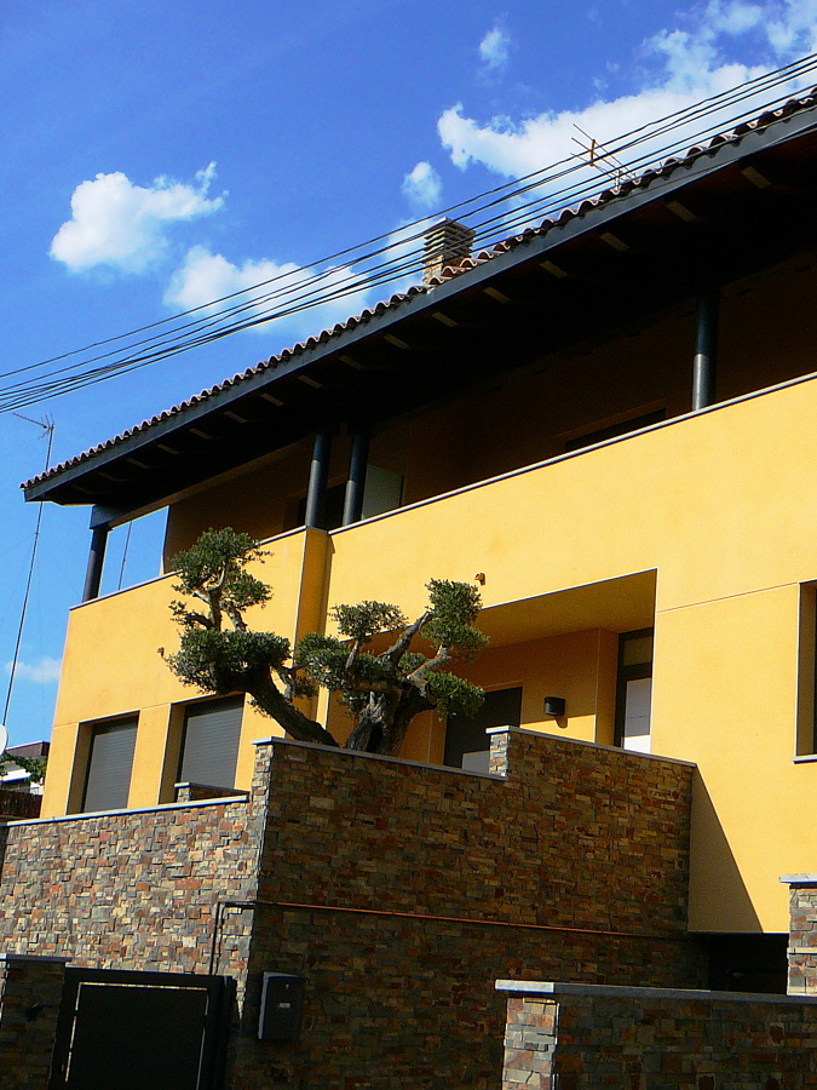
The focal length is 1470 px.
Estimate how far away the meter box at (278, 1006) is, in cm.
894.2
